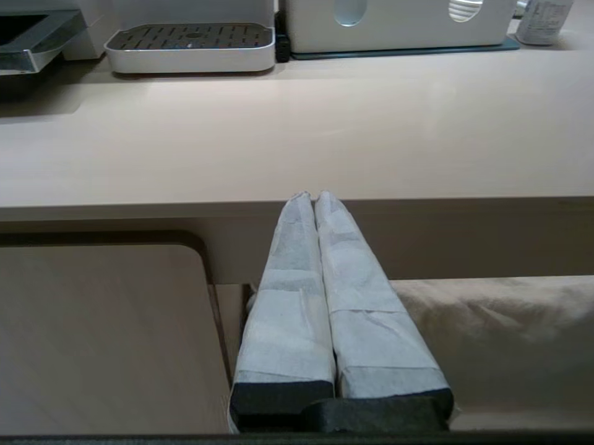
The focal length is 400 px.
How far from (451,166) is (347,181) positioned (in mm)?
89

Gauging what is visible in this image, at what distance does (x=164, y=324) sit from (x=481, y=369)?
529mm

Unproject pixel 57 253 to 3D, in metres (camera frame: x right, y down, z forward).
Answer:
(-0.188, 0.024, 0.306)

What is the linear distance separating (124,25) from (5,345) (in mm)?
393

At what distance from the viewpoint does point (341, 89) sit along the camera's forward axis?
0.43m

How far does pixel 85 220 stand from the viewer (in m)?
0.29

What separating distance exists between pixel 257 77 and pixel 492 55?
0.988ft

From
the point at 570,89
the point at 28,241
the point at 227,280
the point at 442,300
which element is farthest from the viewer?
the point at 442,300

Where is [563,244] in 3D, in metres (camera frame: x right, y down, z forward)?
(0.220, 0.018, 0.338)

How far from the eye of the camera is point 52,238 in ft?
0.99

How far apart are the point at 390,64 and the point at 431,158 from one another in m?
0.20

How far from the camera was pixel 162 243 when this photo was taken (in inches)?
11.99

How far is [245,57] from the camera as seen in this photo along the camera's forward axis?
1.457ft

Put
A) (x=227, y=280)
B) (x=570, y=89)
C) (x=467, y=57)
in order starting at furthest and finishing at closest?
1. (x=467, y=57)
2. (x=570, y=89)
3. (x=227, y=280)

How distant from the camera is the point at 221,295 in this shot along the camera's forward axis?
1.298 feet

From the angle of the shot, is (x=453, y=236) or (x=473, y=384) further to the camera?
(x=473, y=384)

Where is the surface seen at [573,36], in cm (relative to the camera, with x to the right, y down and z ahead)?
(38.4, -25.9, 57.3)

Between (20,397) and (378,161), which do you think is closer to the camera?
(378,161)

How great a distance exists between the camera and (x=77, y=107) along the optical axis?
0.40 meters

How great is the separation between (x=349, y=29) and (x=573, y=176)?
297mm

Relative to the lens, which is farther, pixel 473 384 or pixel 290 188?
pixel 473 384

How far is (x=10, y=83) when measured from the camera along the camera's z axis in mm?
436

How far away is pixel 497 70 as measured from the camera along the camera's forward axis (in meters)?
0.48
